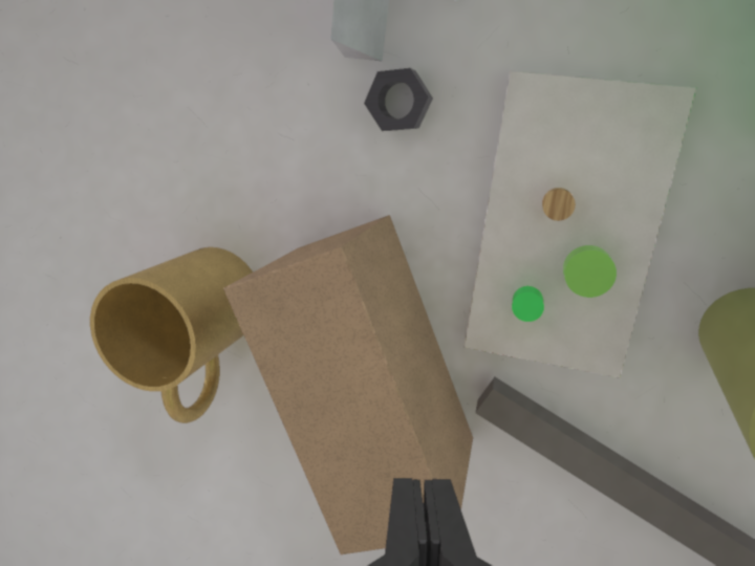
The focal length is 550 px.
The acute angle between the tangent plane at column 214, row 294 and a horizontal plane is 90°.
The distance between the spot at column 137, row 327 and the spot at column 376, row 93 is 20.9 cm.
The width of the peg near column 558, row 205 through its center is 1.7 cm.
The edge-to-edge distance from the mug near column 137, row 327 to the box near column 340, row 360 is 3.8 cm.
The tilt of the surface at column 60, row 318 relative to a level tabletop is 0°.
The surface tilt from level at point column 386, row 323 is 90°.
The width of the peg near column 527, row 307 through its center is 1.8 cm.
